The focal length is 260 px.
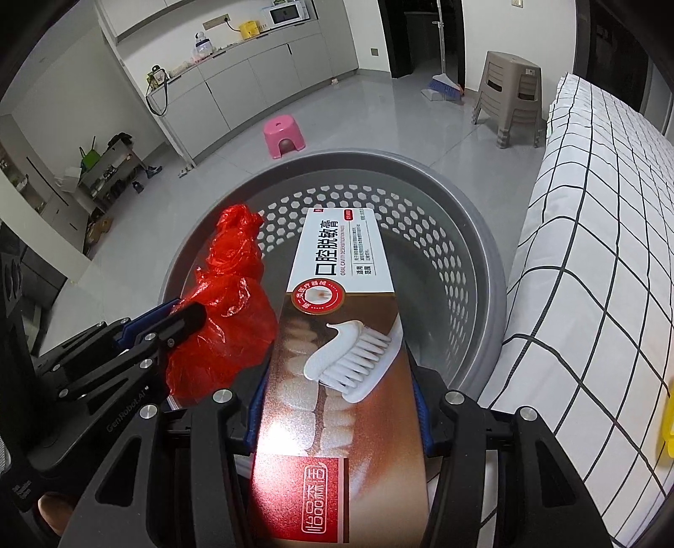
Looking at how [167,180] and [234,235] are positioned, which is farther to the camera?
[167,180]

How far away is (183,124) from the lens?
1.488 m

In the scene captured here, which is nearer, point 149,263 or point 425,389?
point 425,389

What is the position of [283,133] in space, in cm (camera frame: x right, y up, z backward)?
(-35.1, 98.2, -141.0)

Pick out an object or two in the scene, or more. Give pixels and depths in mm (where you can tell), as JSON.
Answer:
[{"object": "toothpaste box", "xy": [341, 354], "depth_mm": 95}, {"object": "microwave", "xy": [286, 14]}]

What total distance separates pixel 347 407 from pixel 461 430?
0.124ft

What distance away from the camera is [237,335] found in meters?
0.162

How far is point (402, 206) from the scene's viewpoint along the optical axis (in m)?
0.225

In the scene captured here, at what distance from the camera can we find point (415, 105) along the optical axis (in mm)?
1597

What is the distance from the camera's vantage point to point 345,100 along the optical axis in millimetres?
1827

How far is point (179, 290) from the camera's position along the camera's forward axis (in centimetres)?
20.4

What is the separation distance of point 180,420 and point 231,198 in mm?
215

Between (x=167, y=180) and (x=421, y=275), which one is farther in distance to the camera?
(x=167, y=180)

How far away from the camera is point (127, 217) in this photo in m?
1.833

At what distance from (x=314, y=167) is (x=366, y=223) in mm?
111

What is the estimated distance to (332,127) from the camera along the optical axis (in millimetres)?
1602

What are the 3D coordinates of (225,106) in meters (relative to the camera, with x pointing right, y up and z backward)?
(-0.956, 1.525, -1.625)

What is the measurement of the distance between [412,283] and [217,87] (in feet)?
7.388
